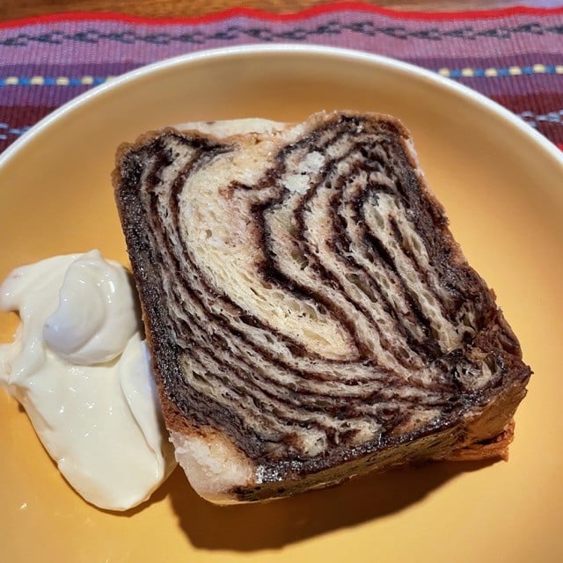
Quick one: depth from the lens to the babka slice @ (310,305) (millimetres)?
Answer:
about 249 millimetres
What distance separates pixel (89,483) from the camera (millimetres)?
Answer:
about 252 millimetres
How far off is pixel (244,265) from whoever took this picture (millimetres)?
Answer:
about 255 millimetres
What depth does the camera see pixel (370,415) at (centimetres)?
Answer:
about 23.8 centimetres
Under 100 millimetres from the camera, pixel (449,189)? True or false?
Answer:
false
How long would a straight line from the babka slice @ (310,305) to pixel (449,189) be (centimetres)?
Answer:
about 7.6 centimetres
